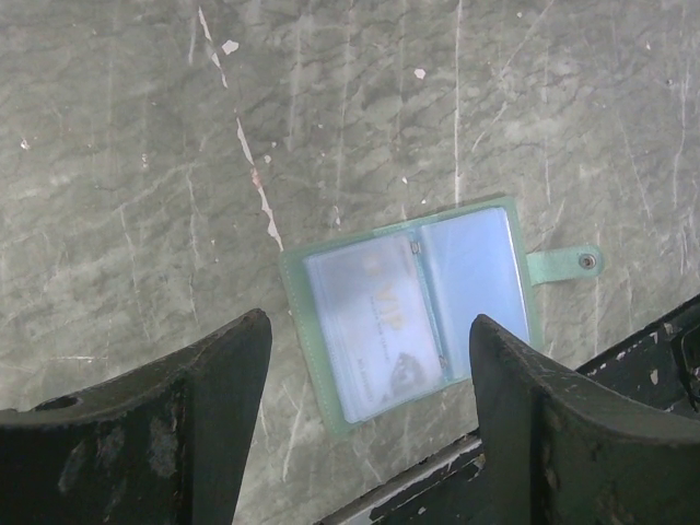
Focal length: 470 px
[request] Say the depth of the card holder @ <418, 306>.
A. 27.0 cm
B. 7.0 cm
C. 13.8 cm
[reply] A. 27.0 cm
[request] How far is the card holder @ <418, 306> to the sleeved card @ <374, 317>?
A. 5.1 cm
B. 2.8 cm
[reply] B. 2.8 cm
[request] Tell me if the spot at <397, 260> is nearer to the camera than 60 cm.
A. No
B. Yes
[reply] B. Yes
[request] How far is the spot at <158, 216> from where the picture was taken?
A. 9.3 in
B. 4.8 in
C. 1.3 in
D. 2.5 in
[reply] A. 9.3 in
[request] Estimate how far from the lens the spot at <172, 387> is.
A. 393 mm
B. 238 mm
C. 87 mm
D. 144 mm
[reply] C. 87 mm
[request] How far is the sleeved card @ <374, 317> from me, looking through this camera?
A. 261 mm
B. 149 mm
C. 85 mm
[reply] A. 261 mm
